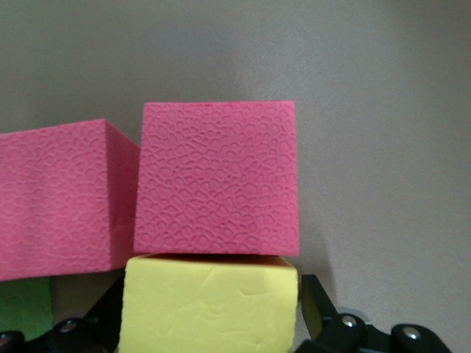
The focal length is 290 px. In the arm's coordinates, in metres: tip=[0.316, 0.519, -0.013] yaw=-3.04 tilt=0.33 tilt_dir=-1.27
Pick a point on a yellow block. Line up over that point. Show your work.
Yellow block: pixel (210, 304)
Going straight down, the gripper lands at: (218, 281)
Gap right in the image ~ 0.006 m, after correcting for the viewing angle (in raw pixels, the point is left of the landing spot)
Gap up in the image ~ 0.002 m
Image right, in the arm's axes = (cos(yaw), sin(yaw)) = (cos(-3.04), sin(-3.04)) = (-0.995, -0.101)
Image up, in the arm's axes = (-sin(yaw), cos(yaw)) = (0.101, -0.995)
Move = gap right * image right + gap up * image up = 0.006 * (-0.995, -0.101) + 0.002 * (0.101, -0.995) = (-0.006, -0.003) m
New position = tip + move = (0.316, 0.519) + (-0.006, -0.003) = (0.310, 0.516) m
Distance to move = sqrt((-0.006)**2 + (-0.003)**2) = 0.007 m
Lined up to begin with (within 0.02 m)? 0.007 < 0.02, so yes
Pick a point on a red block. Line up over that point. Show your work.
Red block: pixel (218, 176)
Going straight down, the gripper lands at: (218, 281)
Gap right in the image ~ 0.009 m
Gap up in the image ~ 0.047 m
Image right, in the arm's axes = (cos(yaw), sin(yaw)) = (cos(-3.04), sin(-3.04)) = (-0.995, -0.101)
Image up, in the arm's axes = (-sin(yaw), cos(yaw)) = (0.101, -0.995)
Move = gap right * image right + gap up * image up = 0.009 * (-0.995, -0.101) + 0.047 * (0.101, -0.995) = (-0.004, -0.048) m
New position = tip + move = (0.316, 0.519) + (-0.004, -0.048) = (0.312, 0.471) m
Distance to move = sqrt((-0.004)**2 + (-0.048)**2) = 0.048 m
Lined up to begin with (within 0.02 m)? 0.048 >= 0.02, so no
